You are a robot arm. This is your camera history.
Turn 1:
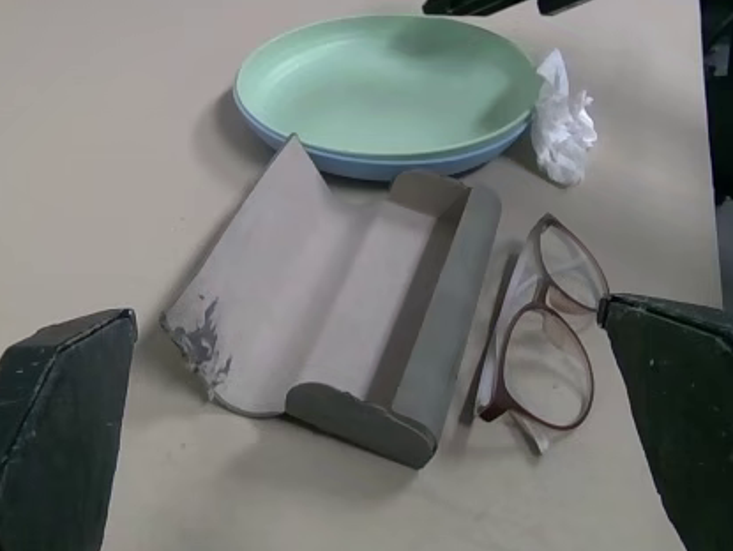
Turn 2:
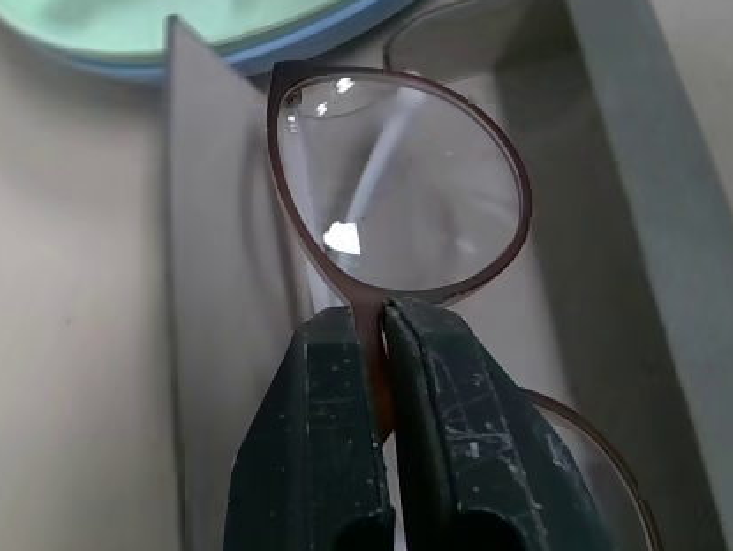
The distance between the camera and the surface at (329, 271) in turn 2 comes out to 12.1 centimeters.
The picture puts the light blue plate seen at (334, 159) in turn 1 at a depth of 37.3 centimeters.
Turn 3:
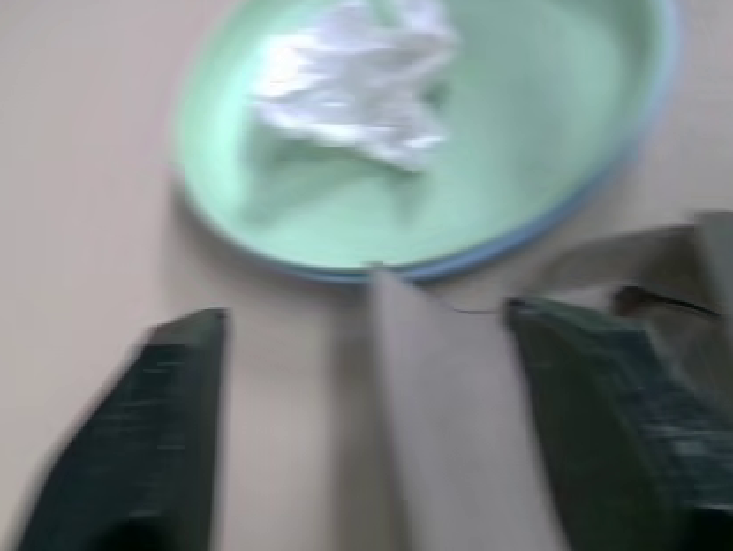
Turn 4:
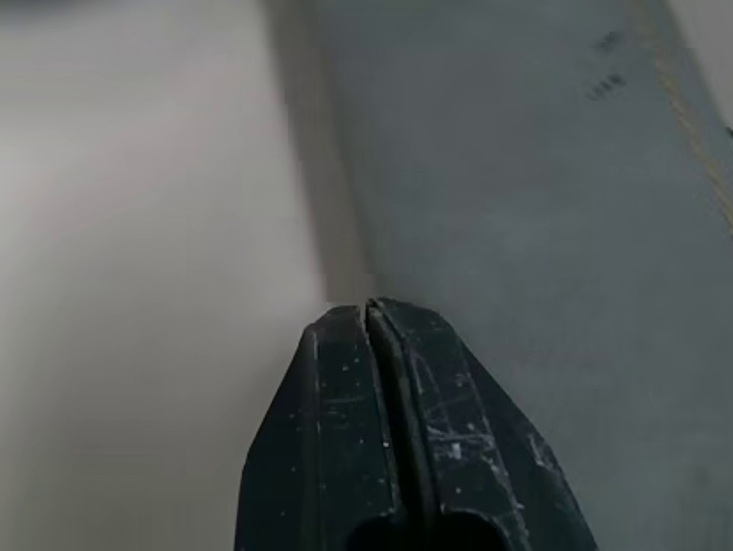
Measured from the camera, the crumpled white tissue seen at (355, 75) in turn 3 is 27.8 centimeters away.
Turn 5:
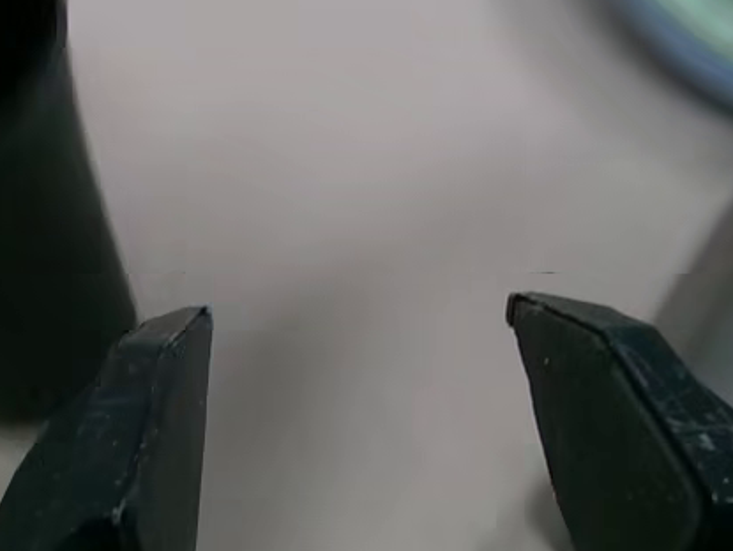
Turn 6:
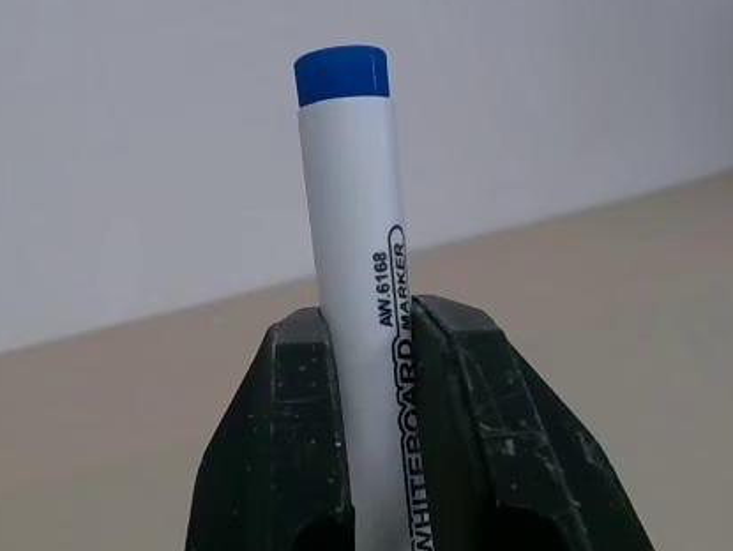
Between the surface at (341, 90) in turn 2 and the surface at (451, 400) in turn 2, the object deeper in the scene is the surface at (341, 90) in turn 2.
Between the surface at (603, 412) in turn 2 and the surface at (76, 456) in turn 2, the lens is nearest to the surface at (603, 412) in turn 2.
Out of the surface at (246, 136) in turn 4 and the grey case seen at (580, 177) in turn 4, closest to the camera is the grey case seen at (580, 177) in turn 4.
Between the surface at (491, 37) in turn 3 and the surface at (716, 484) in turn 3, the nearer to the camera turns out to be the surface at (716, 484) in turn 3.
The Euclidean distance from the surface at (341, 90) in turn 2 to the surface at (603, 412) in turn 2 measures 8.0 centimeters.
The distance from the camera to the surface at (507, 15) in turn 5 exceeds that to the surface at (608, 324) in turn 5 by 21.3 centimeters.
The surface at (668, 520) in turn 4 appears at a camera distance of 9.3 centimeters.
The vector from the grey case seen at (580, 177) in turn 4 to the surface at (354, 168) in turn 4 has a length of 4.0 centimeters.
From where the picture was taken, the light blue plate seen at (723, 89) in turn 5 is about 27.0 centimeters away.
